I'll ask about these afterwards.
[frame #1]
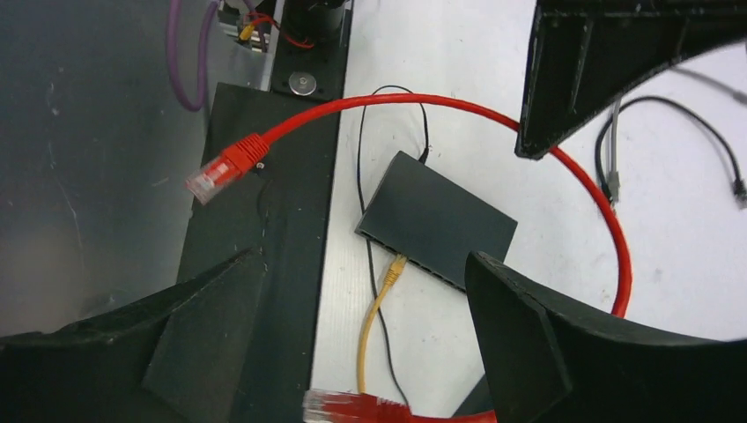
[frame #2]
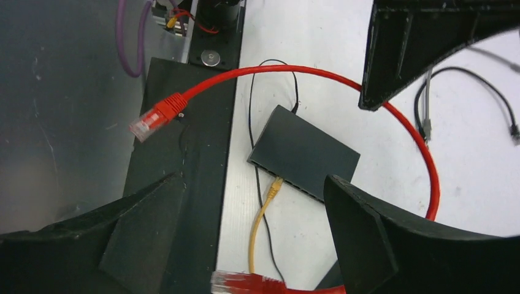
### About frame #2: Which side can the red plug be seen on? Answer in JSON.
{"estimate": "left"}

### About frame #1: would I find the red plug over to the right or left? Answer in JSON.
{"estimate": "left"}

